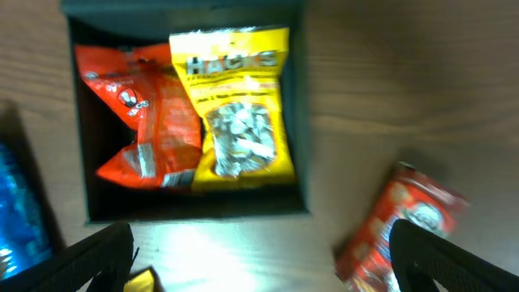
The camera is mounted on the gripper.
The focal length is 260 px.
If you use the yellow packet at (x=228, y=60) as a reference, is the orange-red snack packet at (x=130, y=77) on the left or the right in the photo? Left.
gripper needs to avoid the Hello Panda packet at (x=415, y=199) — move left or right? Left.
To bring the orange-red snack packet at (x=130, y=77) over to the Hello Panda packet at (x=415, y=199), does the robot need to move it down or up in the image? Down.
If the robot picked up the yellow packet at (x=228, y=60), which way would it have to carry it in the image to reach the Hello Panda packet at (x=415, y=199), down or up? Down.
